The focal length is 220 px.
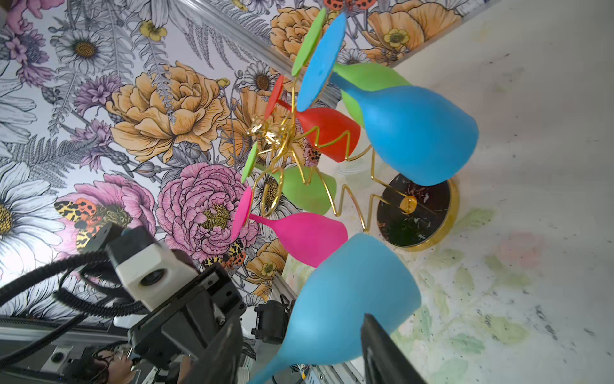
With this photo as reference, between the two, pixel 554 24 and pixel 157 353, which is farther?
pixel 554 24

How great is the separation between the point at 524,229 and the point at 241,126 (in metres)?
0.789

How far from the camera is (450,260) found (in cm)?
33.6

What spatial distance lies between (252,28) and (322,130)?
60.3cm

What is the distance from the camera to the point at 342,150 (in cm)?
40.2

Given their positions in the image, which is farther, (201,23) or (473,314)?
(201,23)

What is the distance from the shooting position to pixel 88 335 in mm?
640

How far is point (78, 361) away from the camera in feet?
2.064

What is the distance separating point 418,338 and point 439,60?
53.2cm

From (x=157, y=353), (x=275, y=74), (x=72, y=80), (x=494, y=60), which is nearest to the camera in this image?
(x=157, y=353)

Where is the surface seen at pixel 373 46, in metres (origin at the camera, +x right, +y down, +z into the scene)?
(0.215, -0.438, 0.640)

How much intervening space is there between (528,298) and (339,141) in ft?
1.039

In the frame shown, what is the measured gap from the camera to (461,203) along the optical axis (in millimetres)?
346

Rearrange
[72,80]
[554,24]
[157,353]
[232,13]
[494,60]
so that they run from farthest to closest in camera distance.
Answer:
[232,13] → [72,80] → [494,60] → [554,24] → [157,353]

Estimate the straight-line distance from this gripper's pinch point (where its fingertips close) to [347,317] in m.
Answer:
0.075

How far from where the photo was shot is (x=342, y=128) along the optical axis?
38.6 cm

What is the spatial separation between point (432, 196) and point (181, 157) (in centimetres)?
73.8

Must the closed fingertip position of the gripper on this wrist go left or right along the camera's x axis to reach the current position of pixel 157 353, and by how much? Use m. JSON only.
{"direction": "left", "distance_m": 0.141}

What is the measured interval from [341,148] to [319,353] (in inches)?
12.53

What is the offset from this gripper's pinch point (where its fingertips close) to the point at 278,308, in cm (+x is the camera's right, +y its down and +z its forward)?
(-5.4, 19.0, 42.9)

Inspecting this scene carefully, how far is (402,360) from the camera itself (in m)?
0.067

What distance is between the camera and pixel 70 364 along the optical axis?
2.043 ft

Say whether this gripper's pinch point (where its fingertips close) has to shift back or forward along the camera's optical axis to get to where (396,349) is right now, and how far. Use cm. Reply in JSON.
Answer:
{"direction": "back", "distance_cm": 2.3}

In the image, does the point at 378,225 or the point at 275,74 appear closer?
the point at 378,225

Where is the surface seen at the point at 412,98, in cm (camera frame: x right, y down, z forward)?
(10.3, -9.1, 19.9)

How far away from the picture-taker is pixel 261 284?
2.862ft

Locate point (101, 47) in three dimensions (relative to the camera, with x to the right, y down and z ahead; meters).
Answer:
(-0.577, -0.425, 0.625)
